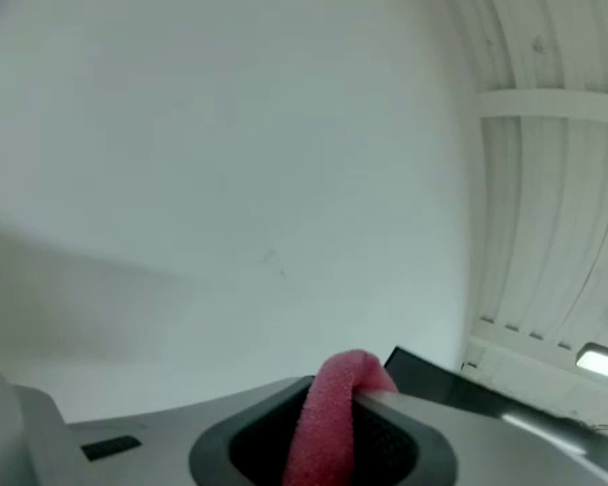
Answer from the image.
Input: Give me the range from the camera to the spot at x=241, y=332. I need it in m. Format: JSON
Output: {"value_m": 0.196}
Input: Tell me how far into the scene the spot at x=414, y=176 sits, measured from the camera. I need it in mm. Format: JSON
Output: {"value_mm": 359}
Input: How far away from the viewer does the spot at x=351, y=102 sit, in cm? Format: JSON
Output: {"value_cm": 24.8}
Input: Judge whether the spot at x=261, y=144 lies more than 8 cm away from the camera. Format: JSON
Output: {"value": true}
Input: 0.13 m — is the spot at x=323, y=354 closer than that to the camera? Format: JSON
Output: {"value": false}
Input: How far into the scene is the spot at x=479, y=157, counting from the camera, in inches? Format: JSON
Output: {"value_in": 26.1}
